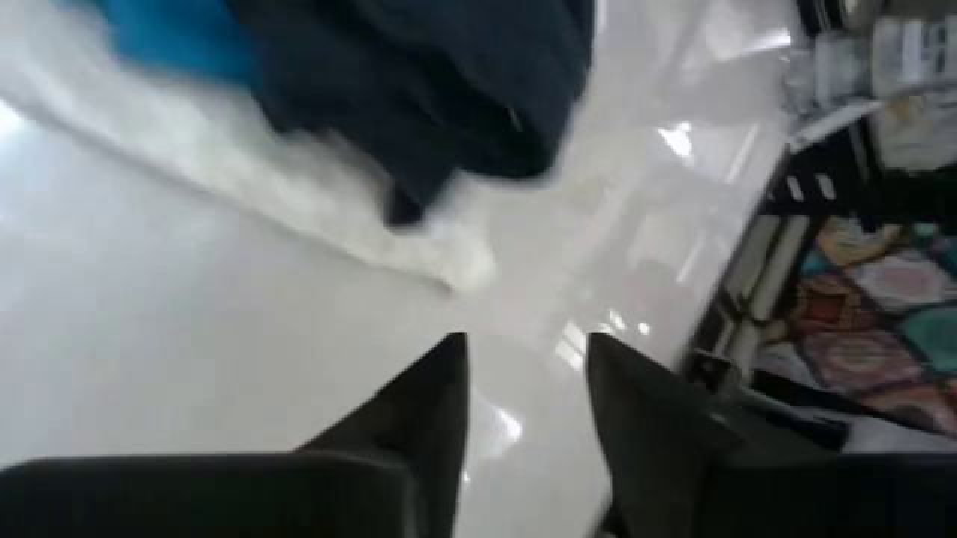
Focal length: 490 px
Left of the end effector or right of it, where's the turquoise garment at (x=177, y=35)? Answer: left
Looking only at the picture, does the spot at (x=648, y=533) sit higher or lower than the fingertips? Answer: lower
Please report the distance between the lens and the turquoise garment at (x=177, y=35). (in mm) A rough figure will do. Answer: 197 millimeters
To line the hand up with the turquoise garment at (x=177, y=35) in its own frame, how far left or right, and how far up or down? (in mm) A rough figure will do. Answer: left: 136 millimeters / up: 81 millimeters
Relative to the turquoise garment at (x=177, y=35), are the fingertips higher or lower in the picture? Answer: lower
